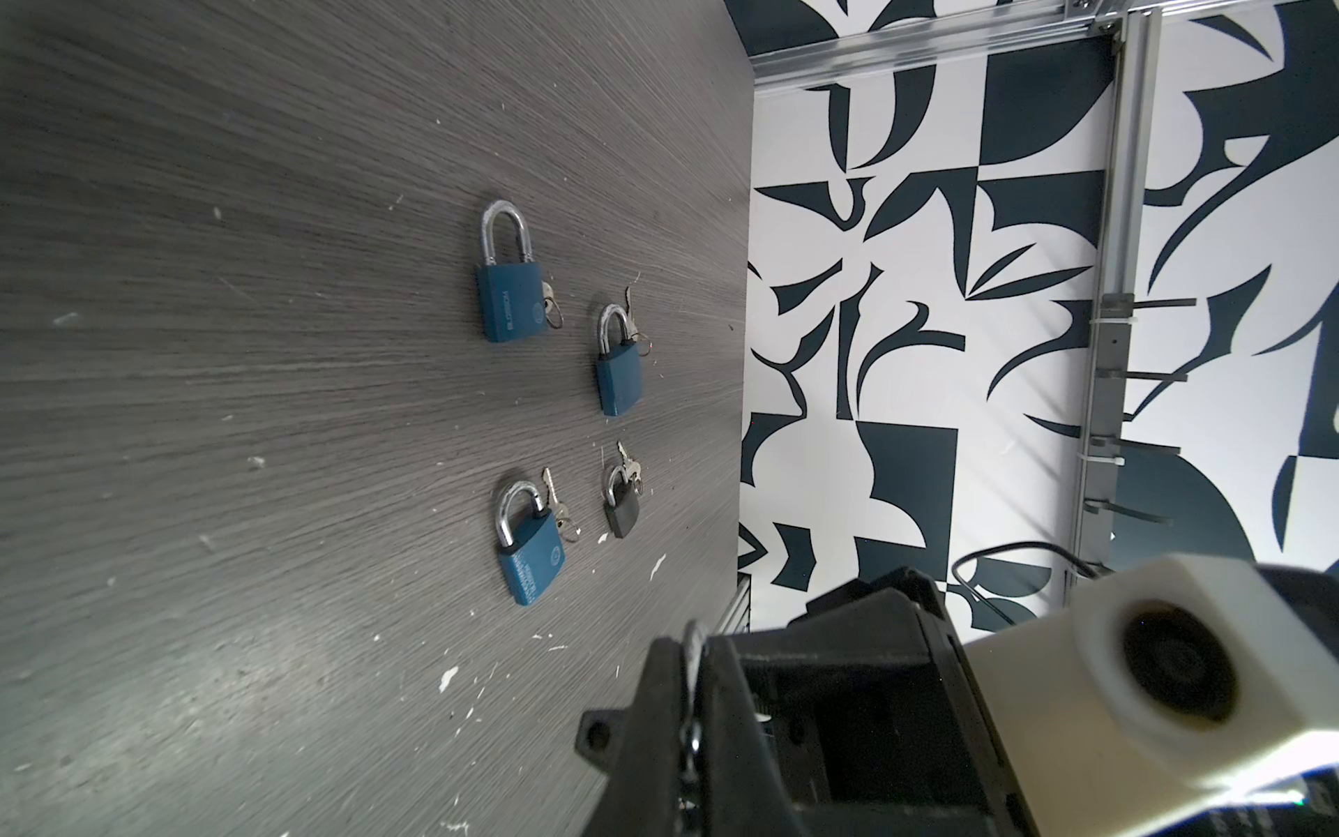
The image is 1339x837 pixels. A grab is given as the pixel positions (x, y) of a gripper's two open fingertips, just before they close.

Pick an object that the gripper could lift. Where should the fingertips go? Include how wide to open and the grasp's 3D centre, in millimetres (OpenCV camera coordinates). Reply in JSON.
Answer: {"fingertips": [[610, 292], [612, 424]], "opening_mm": 89, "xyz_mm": [-54, -27, 339]}

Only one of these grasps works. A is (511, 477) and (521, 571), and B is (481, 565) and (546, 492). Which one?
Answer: B

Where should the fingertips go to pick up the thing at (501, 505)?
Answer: [[482, 578], [552, 502]]

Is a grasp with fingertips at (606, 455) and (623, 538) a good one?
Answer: Yes

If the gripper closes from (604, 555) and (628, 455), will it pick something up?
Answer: Yes

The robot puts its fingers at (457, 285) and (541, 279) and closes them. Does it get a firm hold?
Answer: Yes

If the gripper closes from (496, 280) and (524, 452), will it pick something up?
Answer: No

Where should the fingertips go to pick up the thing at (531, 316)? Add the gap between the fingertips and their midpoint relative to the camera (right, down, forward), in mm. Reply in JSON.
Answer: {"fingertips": [[443, 290], [547, 260]], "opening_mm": 75, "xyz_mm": [-93, -60, 237]}

